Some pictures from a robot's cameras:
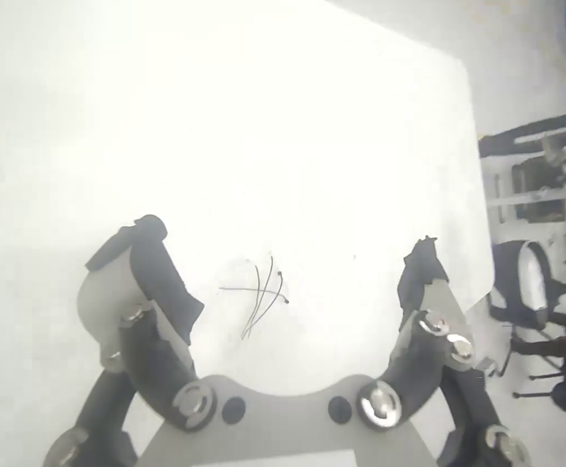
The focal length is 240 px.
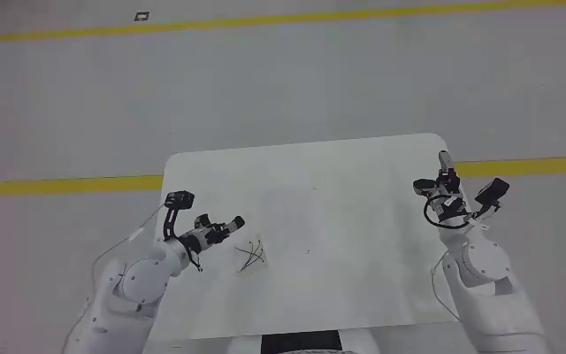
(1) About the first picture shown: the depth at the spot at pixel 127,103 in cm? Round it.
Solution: That's 23 cm.
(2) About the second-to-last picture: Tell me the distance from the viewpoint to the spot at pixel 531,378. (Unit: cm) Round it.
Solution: The depth is 222 cm.
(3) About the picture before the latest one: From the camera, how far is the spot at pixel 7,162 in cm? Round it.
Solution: 19 cm or so.
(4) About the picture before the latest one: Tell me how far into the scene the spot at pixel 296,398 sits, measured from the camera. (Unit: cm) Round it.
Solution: Roughly 6 cm from the viewpoint.
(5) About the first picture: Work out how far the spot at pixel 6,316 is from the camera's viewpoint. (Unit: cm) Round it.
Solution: Roughly 19 cm.
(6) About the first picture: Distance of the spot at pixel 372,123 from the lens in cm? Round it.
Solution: 41 cm.
